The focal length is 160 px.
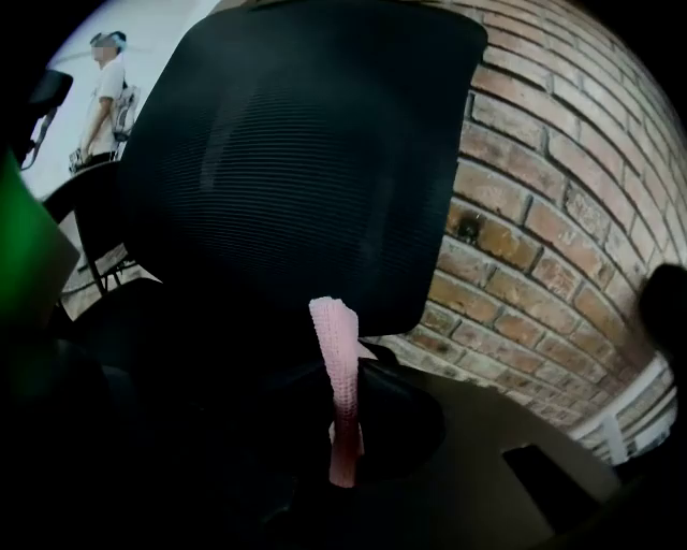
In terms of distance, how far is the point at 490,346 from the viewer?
0.232 meters

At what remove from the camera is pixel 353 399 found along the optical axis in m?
0.092

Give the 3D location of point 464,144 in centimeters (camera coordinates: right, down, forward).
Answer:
(17.9, -19.7, 17.1)

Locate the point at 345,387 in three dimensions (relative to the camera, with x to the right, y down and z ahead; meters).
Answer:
(0.000, 0.071, 0.091)

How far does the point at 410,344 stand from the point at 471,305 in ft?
0.491

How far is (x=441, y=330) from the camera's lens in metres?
0.270

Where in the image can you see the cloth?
[338, 356]

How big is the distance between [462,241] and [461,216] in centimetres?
3.6

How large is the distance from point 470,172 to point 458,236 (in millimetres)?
100

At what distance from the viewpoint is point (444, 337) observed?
0.272 m

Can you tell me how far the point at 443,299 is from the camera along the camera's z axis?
24.9cm

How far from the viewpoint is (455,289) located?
233mm

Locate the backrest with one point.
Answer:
[302, 152]

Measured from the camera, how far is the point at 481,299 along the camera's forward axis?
21.6 cm

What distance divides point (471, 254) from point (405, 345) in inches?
8.96

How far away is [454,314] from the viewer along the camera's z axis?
9.75 inches

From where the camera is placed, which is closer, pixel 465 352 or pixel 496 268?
pixel 496 268
